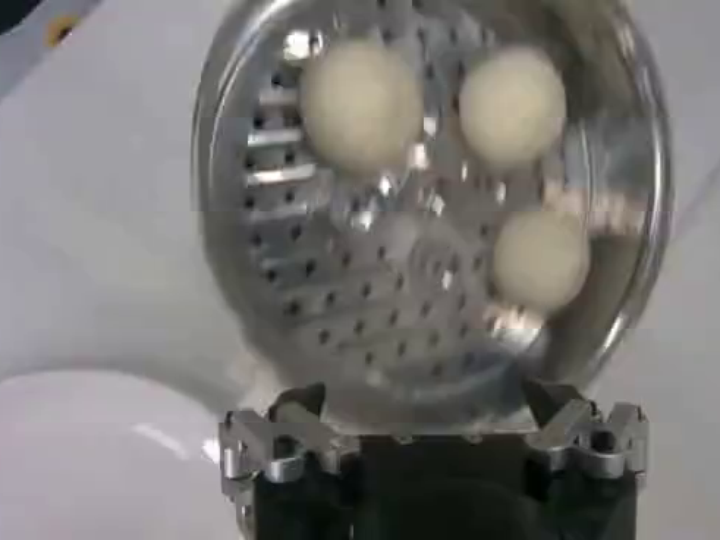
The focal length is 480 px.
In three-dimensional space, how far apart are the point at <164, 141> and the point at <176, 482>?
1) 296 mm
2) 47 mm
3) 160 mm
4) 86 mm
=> 1)
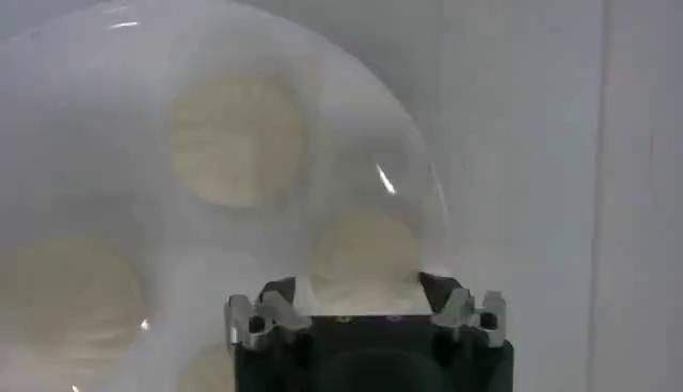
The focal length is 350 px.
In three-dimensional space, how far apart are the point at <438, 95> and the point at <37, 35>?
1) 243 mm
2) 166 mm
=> 1)
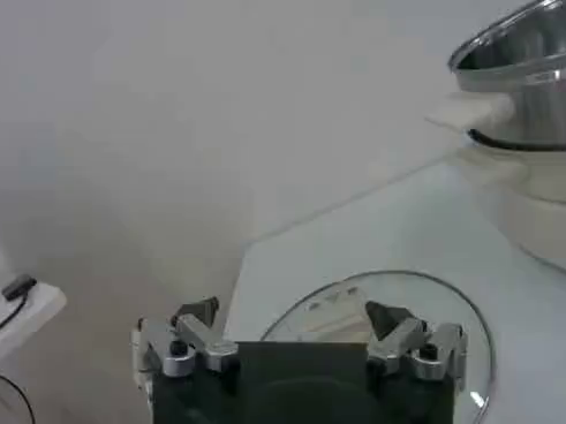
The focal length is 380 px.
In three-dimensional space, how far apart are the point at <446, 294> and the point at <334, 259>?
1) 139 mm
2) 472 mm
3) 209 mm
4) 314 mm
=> 3)
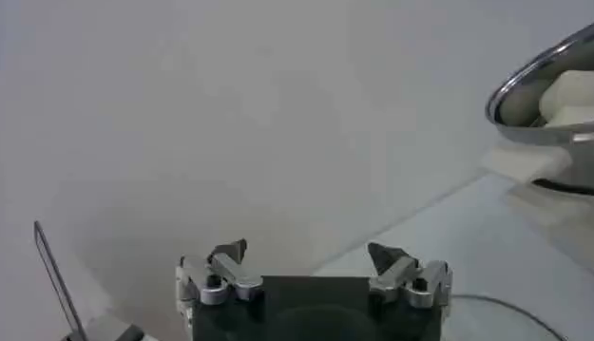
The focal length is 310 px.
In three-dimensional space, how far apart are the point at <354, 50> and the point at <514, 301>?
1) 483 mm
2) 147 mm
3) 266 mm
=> 1)
